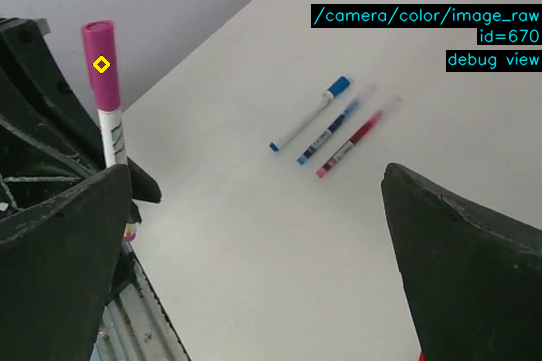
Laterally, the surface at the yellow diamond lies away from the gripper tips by 64 mm left.
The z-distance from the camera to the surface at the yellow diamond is 171 mm.
